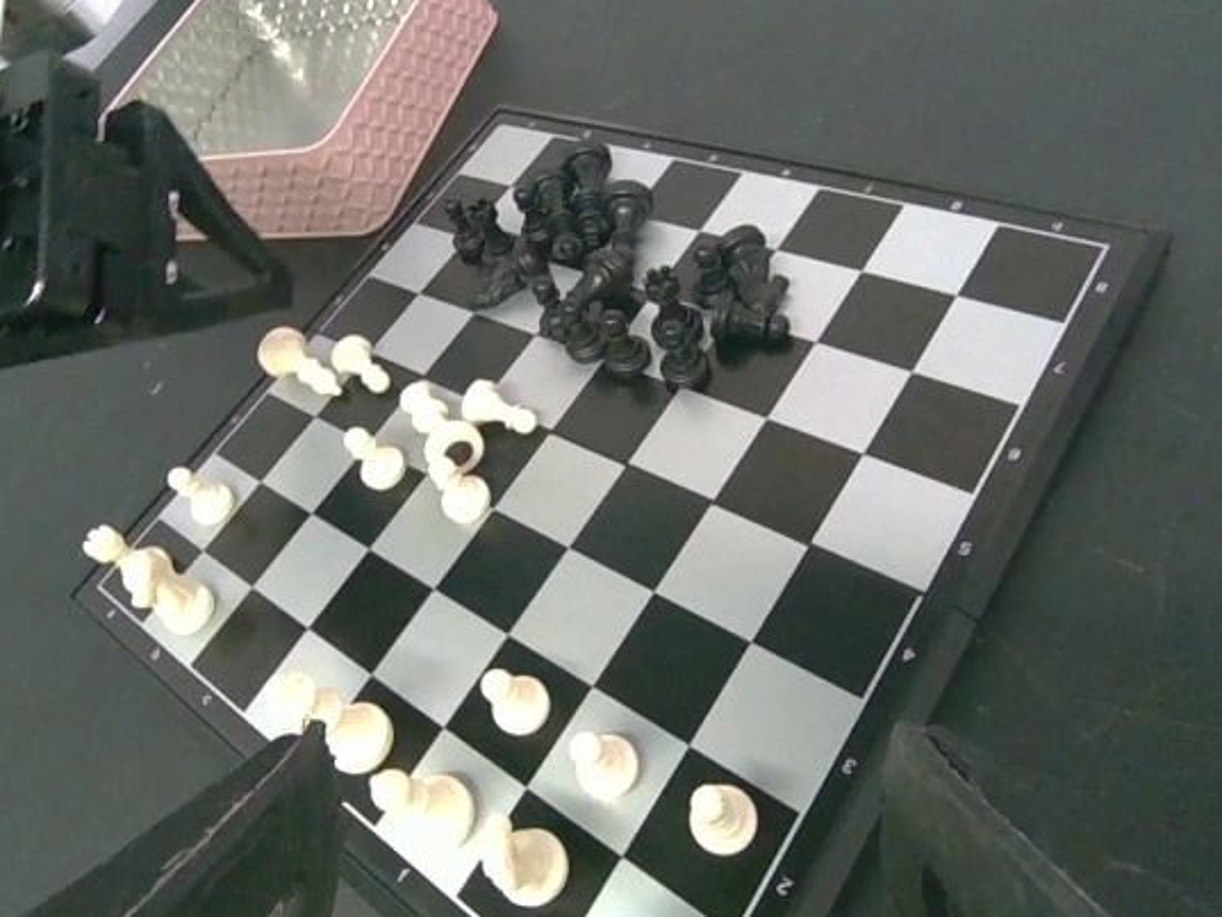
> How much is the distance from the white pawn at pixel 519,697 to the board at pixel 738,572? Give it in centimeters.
6.9
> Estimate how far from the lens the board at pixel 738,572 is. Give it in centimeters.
24.7
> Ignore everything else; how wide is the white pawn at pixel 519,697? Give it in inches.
0.7
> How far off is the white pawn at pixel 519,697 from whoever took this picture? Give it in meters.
0.239
